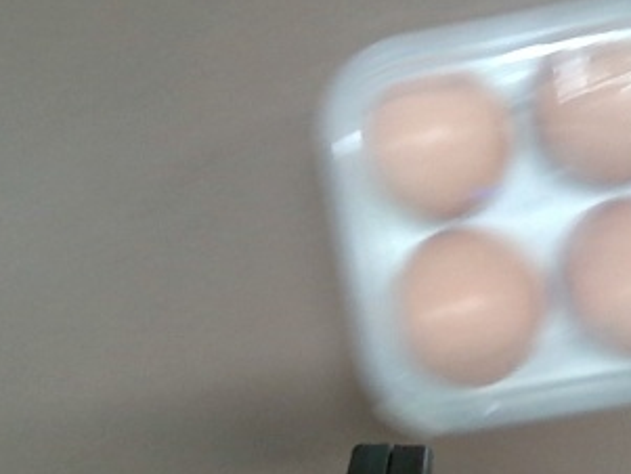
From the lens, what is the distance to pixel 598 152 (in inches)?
7.71

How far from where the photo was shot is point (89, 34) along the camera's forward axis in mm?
271

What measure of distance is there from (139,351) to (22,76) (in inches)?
3.81

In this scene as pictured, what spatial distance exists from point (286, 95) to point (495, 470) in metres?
0.131

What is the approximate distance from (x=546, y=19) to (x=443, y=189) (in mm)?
71

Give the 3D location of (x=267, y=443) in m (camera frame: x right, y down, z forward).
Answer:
(-0.014, 0.063, 0.260)

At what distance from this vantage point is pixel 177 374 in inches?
10.50

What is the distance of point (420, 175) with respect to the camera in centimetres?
20.5

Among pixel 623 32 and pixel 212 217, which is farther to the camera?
pixel 212 217

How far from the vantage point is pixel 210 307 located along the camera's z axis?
0.264 meters

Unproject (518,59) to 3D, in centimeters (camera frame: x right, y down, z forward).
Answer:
(5.5, -4.8, 21.4)

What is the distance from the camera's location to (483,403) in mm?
219

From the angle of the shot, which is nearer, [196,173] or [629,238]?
[629,238]

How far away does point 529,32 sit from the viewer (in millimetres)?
232

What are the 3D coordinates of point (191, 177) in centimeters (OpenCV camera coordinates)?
(-3.8, -1.9, 26.4)

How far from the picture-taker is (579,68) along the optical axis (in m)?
0.199

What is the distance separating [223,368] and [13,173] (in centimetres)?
9.3

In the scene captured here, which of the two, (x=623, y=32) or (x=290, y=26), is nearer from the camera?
(x=623, y=32)

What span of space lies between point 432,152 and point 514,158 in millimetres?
23

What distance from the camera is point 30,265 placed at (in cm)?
27.8

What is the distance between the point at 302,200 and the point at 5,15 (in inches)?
4.59
